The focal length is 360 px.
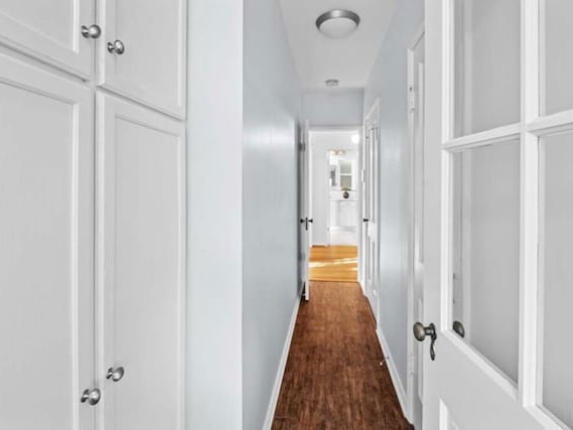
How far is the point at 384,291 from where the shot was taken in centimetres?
296

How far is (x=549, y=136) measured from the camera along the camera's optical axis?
1.81 ft

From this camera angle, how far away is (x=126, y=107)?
0.96 m

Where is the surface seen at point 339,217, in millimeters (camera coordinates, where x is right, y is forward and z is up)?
(1421, 9546, -53)

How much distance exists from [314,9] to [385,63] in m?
0.74

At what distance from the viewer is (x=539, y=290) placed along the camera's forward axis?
570mm

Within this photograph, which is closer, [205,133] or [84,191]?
[84,191]

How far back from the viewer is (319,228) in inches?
355

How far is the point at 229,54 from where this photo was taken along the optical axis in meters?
1.35

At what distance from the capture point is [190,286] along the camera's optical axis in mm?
1366

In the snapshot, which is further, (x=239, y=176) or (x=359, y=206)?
(x=359, y=206)

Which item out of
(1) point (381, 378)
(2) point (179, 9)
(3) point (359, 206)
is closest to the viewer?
(2) point (179, 9)

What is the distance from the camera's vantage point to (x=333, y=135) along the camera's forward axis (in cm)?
887

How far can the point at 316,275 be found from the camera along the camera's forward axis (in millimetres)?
5751

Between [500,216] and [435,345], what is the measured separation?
388mm

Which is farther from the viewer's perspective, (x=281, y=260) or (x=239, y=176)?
(x=281, y=260)

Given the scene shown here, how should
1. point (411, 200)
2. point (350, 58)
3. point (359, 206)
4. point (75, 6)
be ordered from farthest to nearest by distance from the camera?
point (359, 206)
point (350, 58)
point (411, 200)
point (75, 6)

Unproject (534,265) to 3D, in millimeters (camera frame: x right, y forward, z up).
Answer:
(403, 575, -82)

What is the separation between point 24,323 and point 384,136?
9.07 feet

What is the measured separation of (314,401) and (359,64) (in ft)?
10.2

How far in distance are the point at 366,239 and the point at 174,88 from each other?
12.1ft

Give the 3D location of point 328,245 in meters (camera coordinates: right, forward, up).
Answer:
(1.04, 8.82, -0.74)

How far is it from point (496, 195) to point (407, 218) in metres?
1.38
